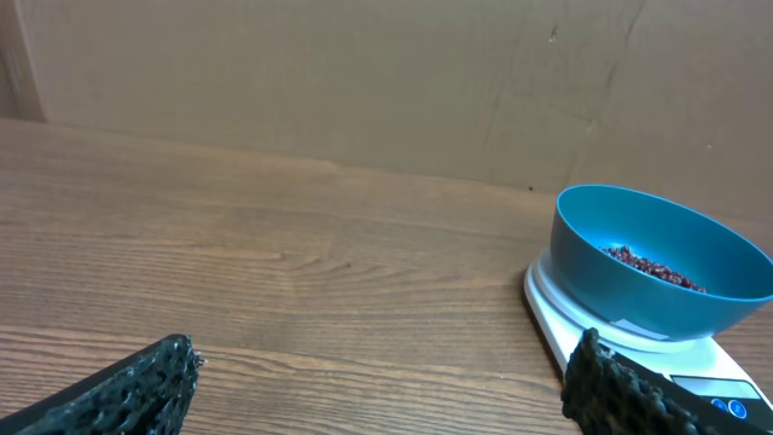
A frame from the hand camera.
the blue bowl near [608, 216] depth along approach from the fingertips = 295 millimeters
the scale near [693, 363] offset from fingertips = 247 millimeters right, 169 millimeters down and 159 millimeters forward
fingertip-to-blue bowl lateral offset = 229 millimeters right
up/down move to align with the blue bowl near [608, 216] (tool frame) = 105 millimeters down
